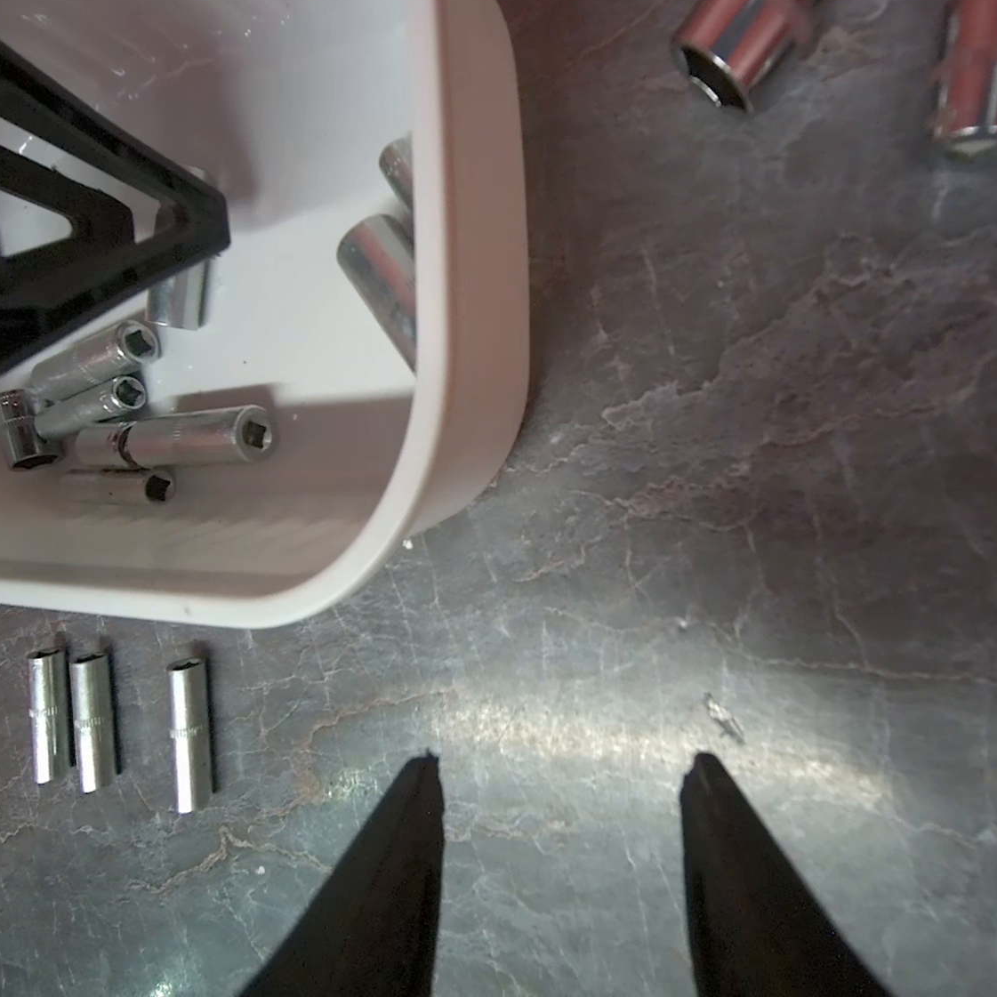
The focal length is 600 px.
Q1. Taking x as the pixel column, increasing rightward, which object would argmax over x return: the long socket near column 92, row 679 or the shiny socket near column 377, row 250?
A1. the shiny socket

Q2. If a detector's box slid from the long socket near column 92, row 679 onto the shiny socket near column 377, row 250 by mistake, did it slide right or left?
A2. right

